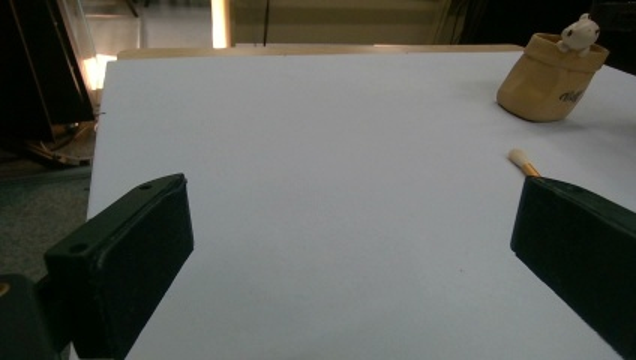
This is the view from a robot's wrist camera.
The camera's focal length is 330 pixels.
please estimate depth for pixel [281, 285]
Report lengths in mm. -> 165 mm
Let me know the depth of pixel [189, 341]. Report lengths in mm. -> 140 mm
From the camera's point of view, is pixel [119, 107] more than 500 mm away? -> no
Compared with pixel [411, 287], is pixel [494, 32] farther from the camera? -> yes
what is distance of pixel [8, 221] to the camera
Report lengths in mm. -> 980 mm
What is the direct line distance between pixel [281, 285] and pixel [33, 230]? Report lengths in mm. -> 1160 mm
